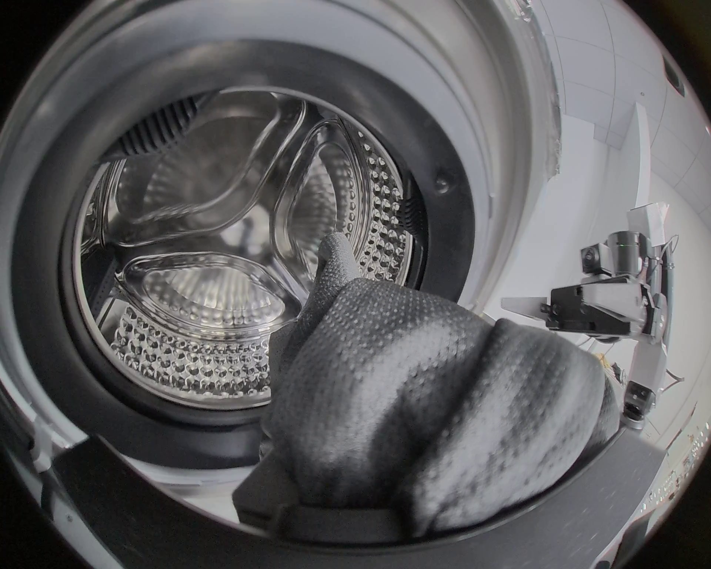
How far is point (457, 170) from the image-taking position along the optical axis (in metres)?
0.08

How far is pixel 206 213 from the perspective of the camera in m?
0.23

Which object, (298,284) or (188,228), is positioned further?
(298,284)

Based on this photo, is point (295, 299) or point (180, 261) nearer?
point (180, 261)

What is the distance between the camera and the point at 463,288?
0.15 m

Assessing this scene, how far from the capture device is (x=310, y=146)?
0.928 ft

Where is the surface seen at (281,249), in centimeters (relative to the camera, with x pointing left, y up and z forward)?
(13.8, 6.5, 34.3)

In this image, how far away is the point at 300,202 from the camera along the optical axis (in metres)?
0.32

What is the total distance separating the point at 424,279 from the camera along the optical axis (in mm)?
187

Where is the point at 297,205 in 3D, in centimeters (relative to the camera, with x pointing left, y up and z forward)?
(10.4, 14.1, 32.1)

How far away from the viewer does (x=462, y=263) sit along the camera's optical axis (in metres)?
0.14

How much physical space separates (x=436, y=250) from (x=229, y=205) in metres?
0.29

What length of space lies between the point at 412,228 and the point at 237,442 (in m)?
0.28

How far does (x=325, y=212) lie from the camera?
0.38 meters

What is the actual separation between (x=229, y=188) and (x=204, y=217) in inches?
2.26

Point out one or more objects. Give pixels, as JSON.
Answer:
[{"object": "shiny drum", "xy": [208, 297]}]

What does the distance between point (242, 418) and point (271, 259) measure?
0.26 metres

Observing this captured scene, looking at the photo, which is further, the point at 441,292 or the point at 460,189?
the point at 441,292
